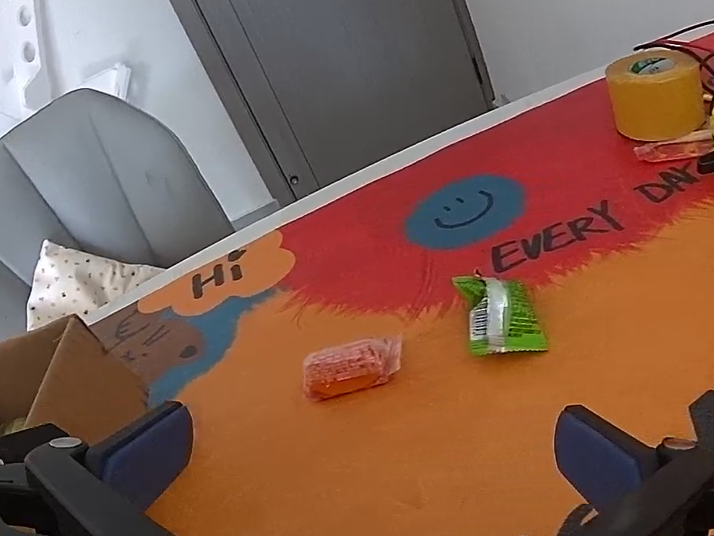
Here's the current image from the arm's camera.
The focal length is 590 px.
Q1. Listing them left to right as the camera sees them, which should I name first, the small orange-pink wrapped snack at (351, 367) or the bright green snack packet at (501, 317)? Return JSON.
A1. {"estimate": "the small orange-pink wrapped snack"}

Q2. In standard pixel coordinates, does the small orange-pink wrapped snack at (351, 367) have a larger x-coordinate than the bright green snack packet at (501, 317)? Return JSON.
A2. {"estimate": "no"}

